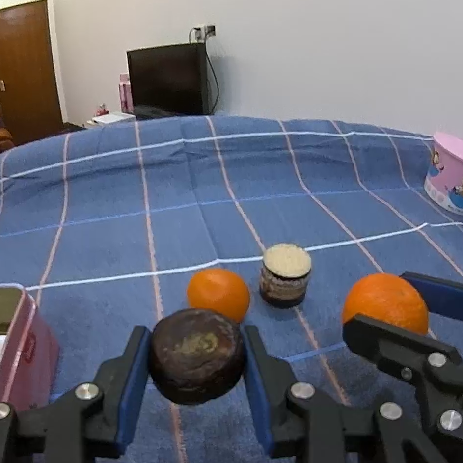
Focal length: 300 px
3D distance between the open pink tin seen at column 27, row 345 and the dark brown round fruit seen at column 199, row 356 - 9.3 centimetres
the dark brown round fruit distance from lens - 10.0 centimetres
the dark brown round fruit grip opening - 3.5 centimetres
farther from viewpoint the blue checked cloth vs the open pink tin - The blue checked cloth
